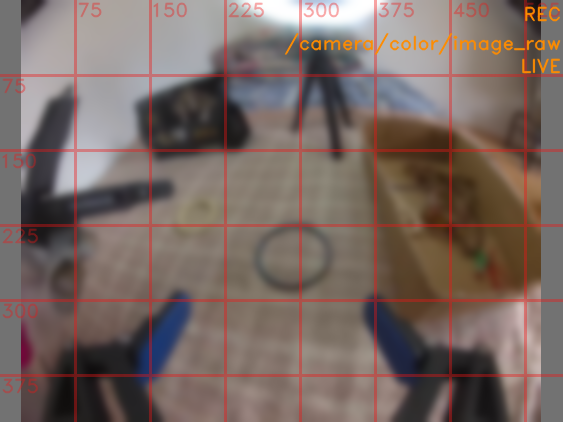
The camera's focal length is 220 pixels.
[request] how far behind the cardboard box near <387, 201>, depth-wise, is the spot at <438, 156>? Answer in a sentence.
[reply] It's 111 mm farther away.
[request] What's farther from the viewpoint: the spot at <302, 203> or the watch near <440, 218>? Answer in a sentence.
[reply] The spot at <302, 203> lies farther out.
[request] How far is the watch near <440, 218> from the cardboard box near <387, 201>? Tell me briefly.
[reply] ~77 mm
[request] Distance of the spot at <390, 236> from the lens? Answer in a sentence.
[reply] I'd say 170 mm.
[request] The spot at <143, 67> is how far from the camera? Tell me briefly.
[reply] 521 mm from the camera.
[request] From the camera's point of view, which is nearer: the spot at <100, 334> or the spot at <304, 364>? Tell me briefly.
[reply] The spot at <304, 364>, it seems.
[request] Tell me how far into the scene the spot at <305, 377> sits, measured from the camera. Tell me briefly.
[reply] Roughly 120 mm from the viewpoint.
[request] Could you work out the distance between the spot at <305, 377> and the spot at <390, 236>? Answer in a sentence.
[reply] They're about 132 mm apart.
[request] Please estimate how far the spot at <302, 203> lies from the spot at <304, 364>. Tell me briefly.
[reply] Just about 171 mm.
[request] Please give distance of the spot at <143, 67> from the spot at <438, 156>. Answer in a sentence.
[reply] My estimate is 875 mm.
